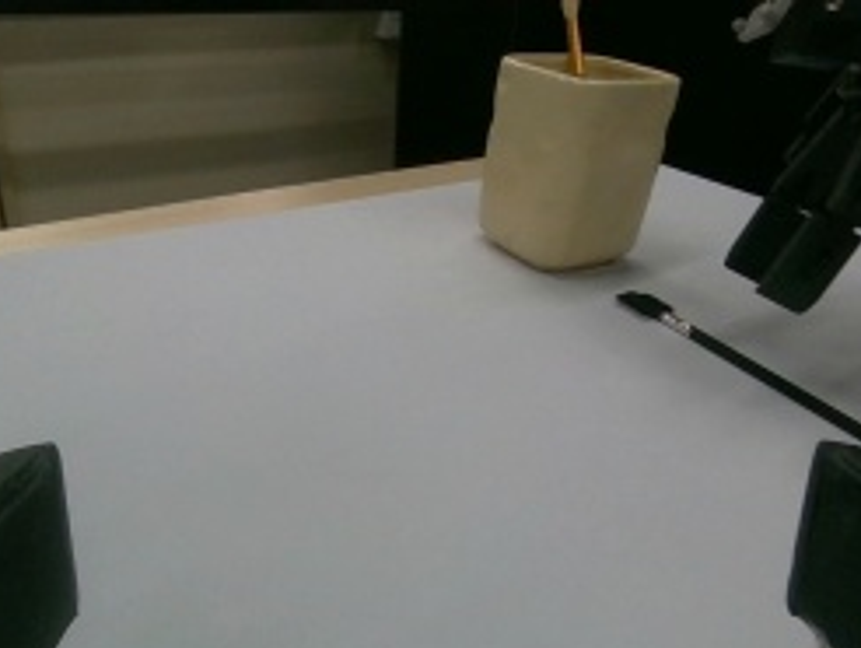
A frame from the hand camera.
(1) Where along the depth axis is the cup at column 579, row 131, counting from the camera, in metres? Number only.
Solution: 0.412
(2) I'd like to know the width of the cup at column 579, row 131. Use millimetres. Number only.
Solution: 99
